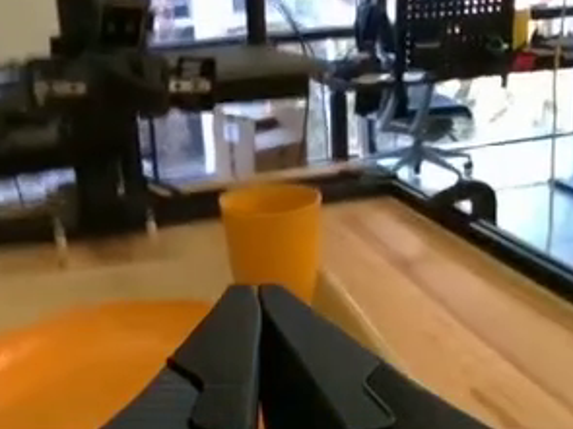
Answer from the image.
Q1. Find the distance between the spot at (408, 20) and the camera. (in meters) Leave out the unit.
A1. 2.66

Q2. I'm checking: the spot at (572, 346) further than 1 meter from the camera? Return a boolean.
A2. false

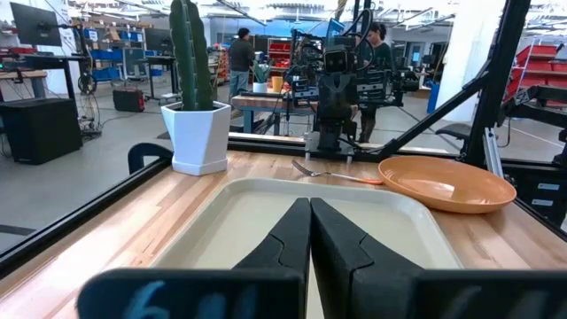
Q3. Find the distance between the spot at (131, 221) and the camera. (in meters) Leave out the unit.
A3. 0.43

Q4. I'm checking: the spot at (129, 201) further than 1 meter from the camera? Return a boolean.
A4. false

